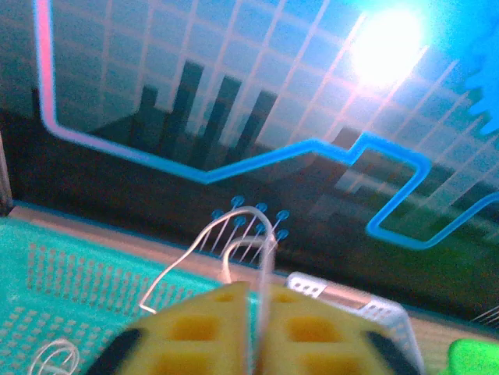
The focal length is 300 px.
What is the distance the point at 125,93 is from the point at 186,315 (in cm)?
32.9

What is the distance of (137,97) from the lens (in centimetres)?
34.4

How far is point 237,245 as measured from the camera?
500 millimetres

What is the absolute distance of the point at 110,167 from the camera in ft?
1.357

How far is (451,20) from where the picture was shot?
283 millimetres

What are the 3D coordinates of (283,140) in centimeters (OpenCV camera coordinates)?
(4.3, -5.7, 37.7)

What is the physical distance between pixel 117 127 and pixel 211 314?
353 mm

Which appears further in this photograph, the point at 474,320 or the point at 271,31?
the point at 474,320

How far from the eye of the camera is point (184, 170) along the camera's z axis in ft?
1.354

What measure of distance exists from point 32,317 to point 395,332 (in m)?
0.502

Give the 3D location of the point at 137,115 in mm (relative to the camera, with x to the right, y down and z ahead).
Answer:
(-134, -85, 360)

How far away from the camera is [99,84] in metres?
0.335

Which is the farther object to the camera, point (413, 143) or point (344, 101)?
point (413, 143)

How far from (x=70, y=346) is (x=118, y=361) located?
376 millimetres

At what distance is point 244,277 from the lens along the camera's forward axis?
1.698 feet

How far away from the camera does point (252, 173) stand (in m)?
0.412

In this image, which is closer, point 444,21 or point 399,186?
point 444,21
